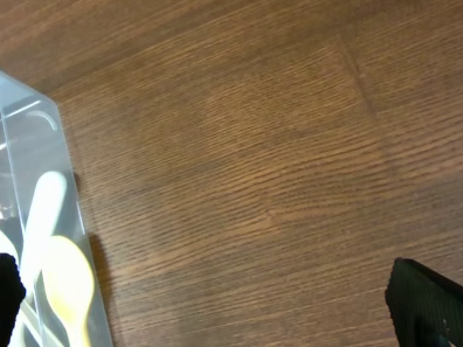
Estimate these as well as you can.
Figure out whether the pale yellow utensil near 64,265 lies left or right of the hand.
Options: right | left
left
Would the gripper still be short of the pale yellow utensil near 64,265 after advancing 7 cm in the direction it points?
Options: Yes | No
Yes
